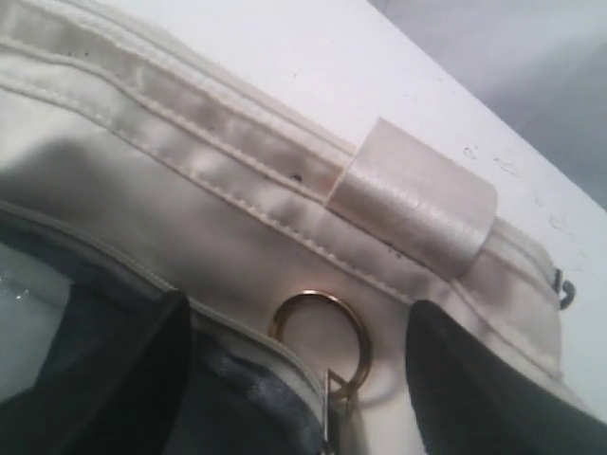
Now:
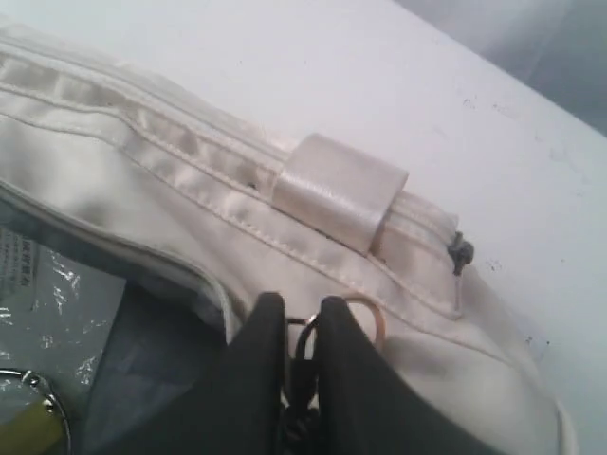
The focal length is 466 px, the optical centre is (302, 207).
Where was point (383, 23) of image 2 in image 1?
[385, 49]
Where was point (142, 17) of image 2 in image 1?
out of view
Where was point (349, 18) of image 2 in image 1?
[349, 37]
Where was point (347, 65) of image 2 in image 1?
[342, 89]
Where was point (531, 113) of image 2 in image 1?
[533, 173]
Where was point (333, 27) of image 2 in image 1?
[330, 44]
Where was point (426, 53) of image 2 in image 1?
[428, 90]
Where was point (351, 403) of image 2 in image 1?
on the gripper
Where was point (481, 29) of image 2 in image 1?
[475, 75]
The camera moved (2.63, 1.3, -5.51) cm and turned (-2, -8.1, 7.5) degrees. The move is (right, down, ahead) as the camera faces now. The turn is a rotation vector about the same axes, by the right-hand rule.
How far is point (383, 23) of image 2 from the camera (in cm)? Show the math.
In image 1: (385, 49)
Lens distortion: small
Without the rotation = (385, 49) rotated by (2, 8.1, -7.5) degrees = (433, 11)
Shift in x = 433 - 383 = 50 px
Pixels from centre = 433 - 302 = 131 px
Depth = (focal length · move right - pixels from centre · move ahead) / shift = (466 · 2.63 - 131 · (-5.51)) / 50 = (1225.58 - (-721.81)) / 50 = 1947.39 / 50 = 38.9 cm
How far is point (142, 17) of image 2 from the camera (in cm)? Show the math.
In image 1: out of view, so can't triangulate
Depth by eye ≈ 39.8 cm
